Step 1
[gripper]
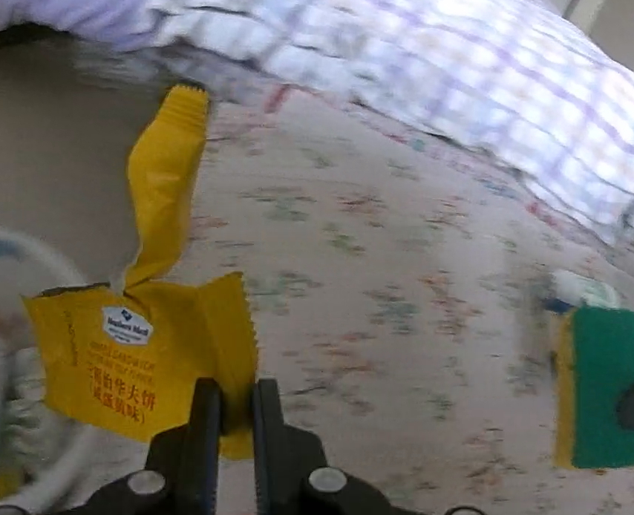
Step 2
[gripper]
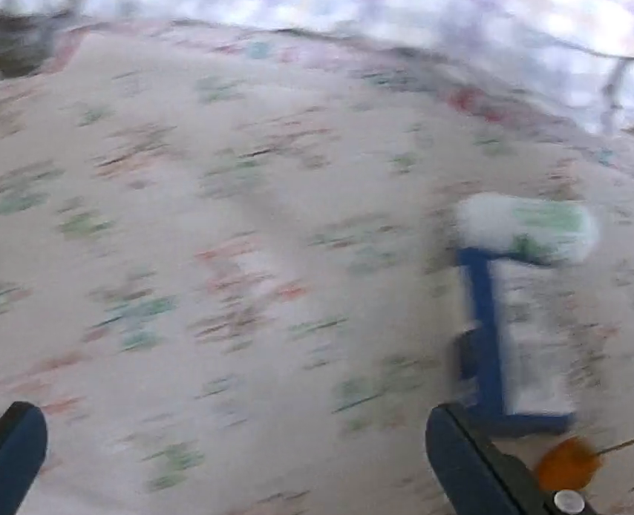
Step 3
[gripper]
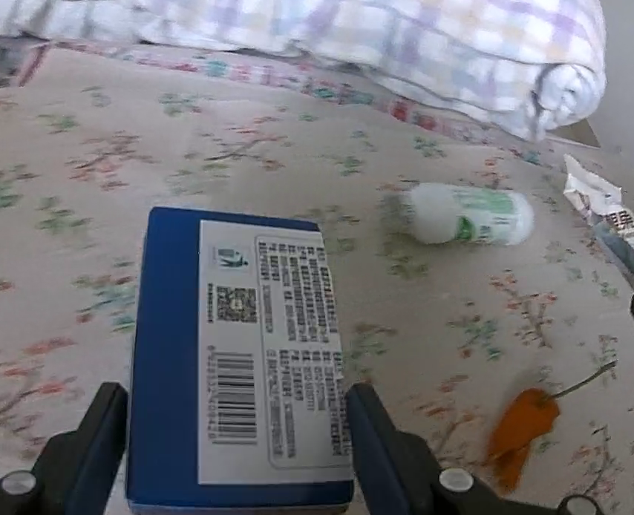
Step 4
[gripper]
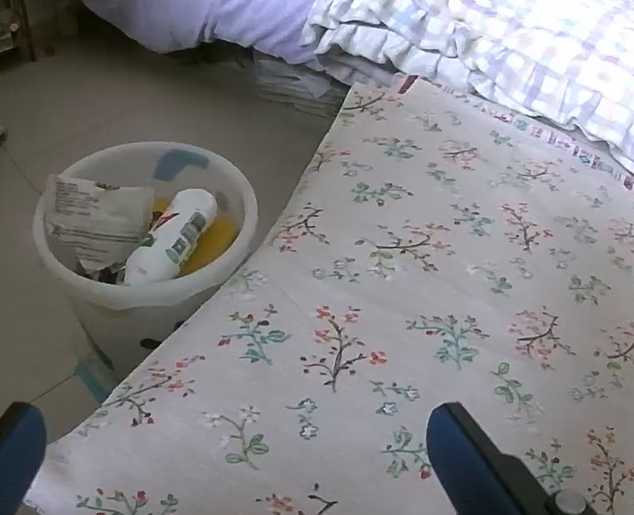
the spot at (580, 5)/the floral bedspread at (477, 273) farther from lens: the spot at (580, 5)
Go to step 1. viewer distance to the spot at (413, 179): 17 inches
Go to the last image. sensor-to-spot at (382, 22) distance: 23 inches
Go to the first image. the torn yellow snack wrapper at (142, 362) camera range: 5 inches
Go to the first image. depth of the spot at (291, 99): 17 inches
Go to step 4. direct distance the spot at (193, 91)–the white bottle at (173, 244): 38 inches
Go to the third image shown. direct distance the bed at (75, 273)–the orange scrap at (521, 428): 9 inches
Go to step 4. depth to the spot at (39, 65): 51 inches
